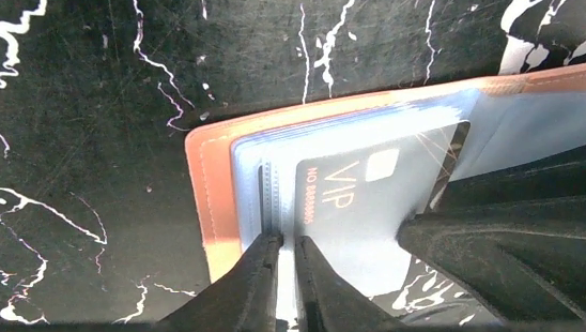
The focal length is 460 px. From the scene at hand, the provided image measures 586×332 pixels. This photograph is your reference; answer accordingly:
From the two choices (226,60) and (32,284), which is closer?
(226,60)

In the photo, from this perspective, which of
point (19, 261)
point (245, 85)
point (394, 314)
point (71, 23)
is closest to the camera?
point (71, 23)

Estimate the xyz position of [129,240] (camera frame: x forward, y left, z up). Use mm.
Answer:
(144, 51, -23)

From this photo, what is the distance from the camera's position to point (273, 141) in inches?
4.83

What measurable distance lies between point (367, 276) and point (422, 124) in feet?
0.24

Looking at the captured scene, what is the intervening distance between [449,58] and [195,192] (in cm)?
8.2

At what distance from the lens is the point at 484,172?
0.16 meters

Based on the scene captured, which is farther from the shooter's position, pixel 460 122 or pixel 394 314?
pixel 394 314

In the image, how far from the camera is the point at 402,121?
131 millimetres

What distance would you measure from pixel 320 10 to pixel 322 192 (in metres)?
0.05

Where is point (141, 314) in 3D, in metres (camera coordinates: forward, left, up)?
(0.180, 0.060, -0.059)

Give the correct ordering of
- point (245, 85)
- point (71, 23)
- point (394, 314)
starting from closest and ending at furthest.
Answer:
point (71, 23) → point (245, 85) → point (394, 314)

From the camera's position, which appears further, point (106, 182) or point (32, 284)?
point (32, 284)

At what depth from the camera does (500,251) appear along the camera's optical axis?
0.14 m

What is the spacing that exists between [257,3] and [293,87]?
0.03 m

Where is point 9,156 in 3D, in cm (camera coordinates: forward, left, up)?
(10.7, 6.6, 0.2)

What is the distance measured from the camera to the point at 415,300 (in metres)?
0.27

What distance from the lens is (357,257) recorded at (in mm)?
168

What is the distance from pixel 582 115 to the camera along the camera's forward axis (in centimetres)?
15.6

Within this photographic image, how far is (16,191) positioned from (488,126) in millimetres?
137

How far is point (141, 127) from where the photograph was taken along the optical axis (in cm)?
11.4

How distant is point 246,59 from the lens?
10.9cm

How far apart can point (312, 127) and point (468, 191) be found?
6.6cm
